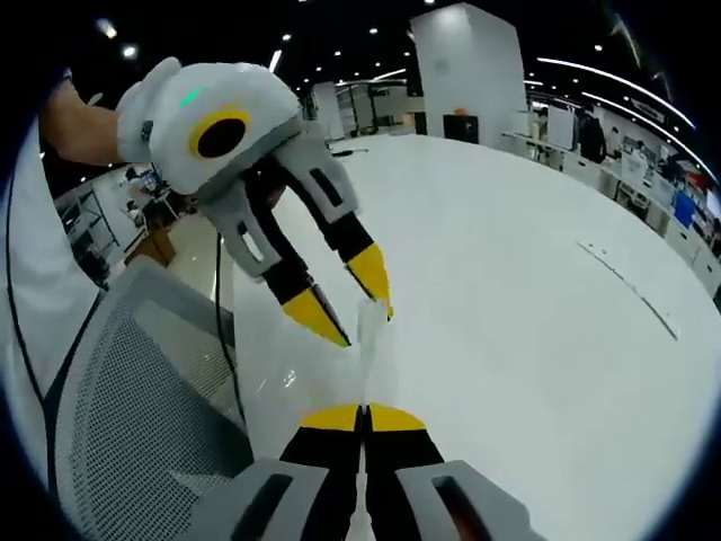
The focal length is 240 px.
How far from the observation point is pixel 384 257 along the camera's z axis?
33.9cm

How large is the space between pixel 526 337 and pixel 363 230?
20.9 centimetres

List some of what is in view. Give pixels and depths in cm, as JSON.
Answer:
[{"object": "desk", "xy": [541, 293], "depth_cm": 24.6}]

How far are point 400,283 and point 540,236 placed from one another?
0.965 ft

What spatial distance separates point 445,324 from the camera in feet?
0.786

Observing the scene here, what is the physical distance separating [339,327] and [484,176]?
67.4cm

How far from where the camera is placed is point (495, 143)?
1.817 m

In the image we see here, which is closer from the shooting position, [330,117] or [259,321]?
[259,321]

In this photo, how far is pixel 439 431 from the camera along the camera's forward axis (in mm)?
160

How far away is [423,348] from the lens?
0.729 feet

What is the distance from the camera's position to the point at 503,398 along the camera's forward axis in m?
0.168

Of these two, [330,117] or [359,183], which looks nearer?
[359,183]

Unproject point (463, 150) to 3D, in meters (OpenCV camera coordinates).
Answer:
(0.462, -0.620, 0.877)

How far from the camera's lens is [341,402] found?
19.1 centimetres

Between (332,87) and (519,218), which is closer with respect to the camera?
(519,218)

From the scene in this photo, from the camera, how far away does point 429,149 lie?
0.919 metres

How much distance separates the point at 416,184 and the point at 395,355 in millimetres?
487

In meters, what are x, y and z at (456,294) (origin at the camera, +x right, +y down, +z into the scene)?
(0.113, 0.009, 0.268)
